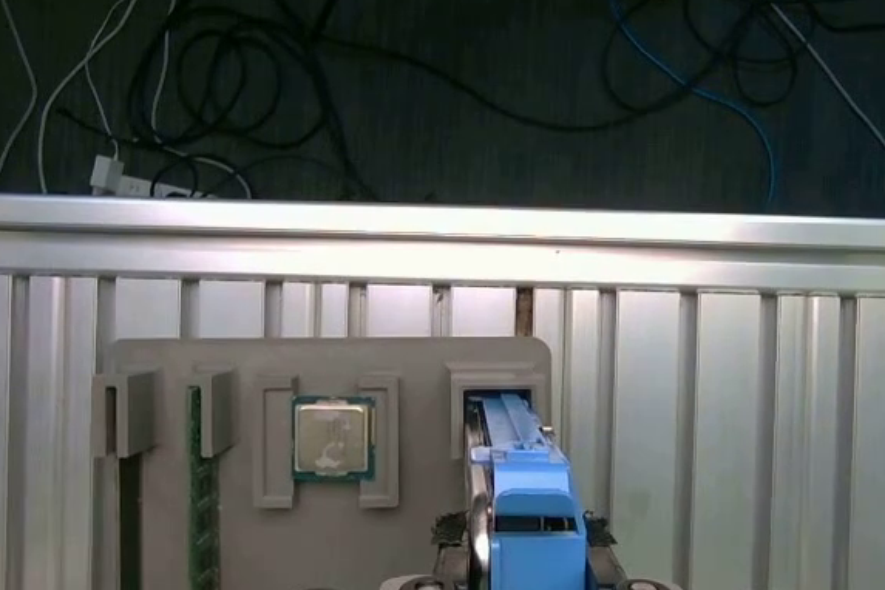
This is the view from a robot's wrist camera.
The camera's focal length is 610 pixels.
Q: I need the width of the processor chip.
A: 3.5 centimetres.
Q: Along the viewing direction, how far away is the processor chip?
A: 27.0 centimetres.
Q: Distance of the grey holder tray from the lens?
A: 28.0 centimetres.
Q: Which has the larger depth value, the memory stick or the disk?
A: The memory stick.
